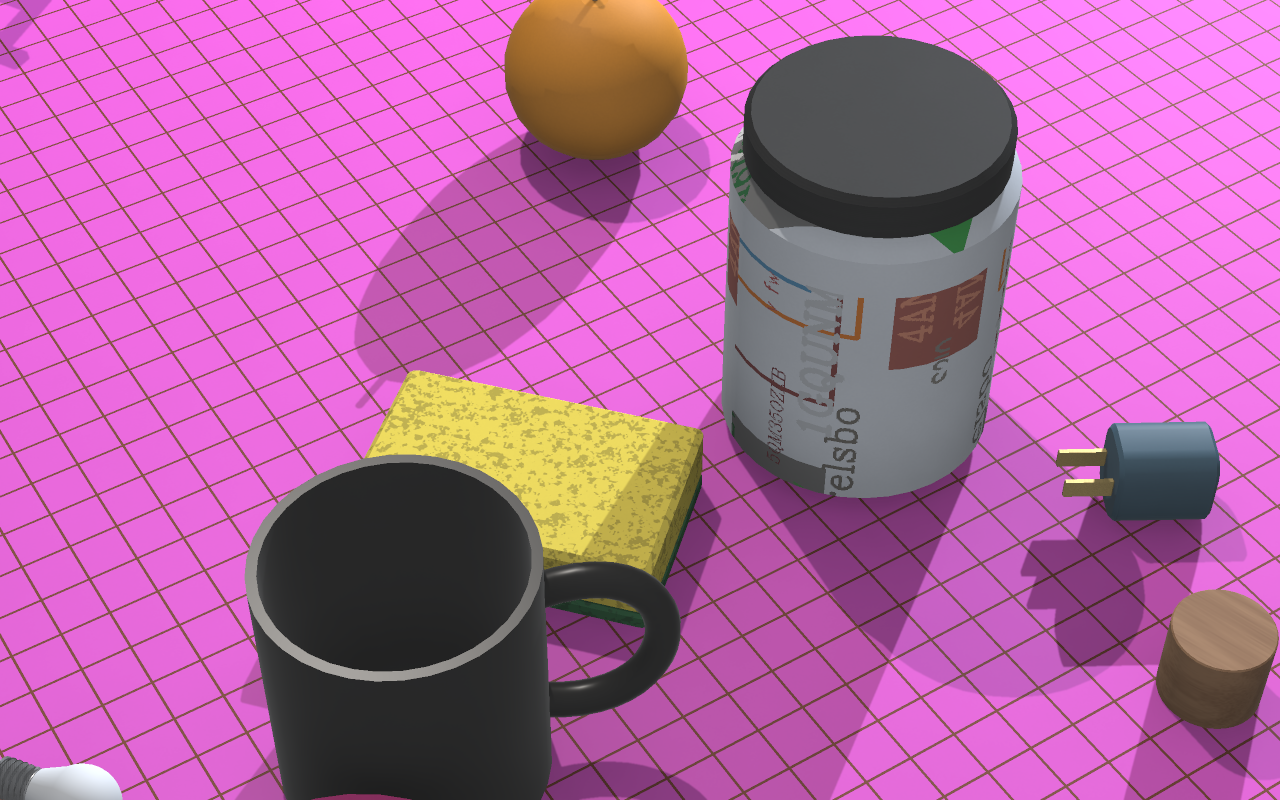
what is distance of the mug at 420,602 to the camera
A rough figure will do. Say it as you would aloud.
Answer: twenty-six inches
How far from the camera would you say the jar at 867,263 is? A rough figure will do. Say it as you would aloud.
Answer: twenty-five inches
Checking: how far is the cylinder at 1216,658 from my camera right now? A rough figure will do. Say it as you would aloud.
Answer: twenty-five inches
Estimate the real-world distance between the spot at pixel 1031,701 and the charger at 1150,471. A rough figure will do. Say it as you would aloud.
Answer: three inches
